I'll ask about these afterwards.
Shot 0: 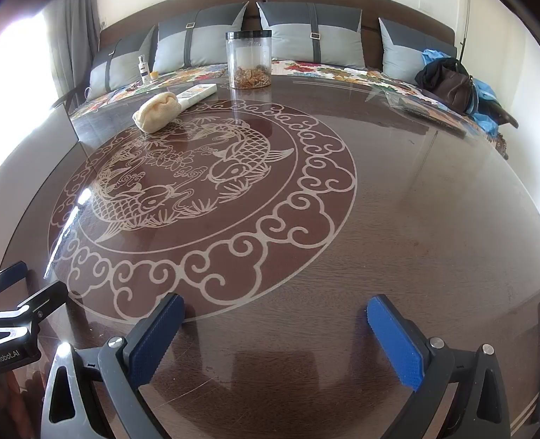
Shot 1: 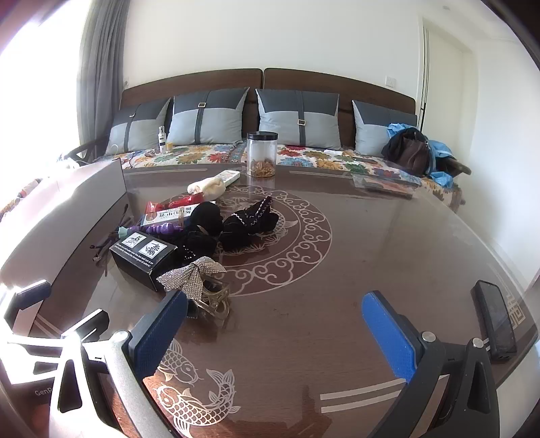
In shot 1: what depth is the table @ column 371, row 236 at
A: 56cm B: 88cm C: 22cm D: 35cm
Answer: D
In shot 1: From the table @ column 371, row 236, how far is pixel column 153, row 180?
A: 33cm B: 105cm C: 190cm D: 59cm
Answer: D
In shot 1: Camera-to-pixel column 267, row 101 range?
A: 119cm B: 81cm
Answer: A
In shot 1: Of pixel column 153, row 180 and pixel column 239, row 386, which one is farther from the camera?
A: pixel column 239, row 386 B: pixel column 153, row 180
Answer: B
